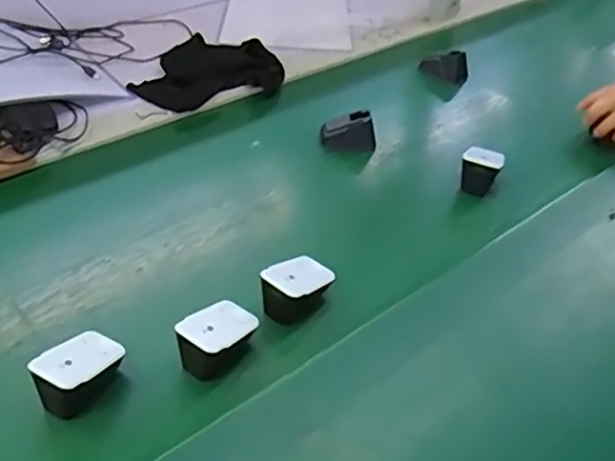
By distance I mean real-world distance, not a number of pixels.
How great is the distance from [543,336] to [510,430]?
0.108 meters

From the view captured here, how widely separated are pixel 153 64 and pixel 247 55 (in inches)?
5.39

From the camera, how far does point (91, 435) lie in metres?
0.478

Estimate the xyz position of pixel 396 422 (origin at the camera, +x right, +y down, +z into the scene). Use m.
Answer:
(0.073, 0.159, 0.531)

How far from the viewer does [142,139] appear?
2.575 feet

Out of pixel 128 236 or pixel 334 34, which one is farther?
pixel 334 34

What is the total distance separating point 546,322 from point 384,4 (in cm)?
76.8

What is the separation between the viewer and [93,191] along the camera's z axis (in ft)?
2.238

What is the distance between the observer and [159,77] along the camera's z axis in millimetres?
889

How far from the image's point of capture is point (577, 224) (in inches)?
27.84

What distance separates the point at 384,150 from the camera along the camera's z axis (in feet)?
2.984

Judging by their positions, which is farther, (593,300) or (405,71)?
(405,71)

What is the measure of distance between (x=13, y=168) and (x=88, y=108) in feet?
0.450

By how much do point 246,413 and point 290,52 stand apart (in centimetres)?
62.2

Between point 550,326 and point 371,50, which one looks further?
point 371,50

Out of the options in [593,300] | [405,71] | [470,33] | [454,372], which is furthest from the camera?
[470,33]

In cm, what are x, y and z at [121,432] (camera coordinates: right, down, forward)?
(-14.2, 15.4, 48.1)

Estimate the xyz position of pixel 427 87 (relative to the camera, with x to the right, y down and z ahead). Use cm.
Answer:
(17.9, -21.4, 95.6)

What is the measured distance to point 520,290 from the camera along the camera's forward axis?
64.2 centimetres

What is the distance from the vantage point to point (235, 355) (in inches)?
20.91

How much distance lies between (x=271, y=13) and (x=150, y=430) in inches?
31.43

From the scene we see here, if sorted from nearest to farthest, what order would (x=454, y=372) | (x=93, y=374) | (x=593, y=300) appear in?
1. (x=93, y=374)
2. (x=454, y=372)
3. (x=593, y=300)

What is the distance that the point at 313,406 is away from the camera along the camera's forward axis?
517 millimetres
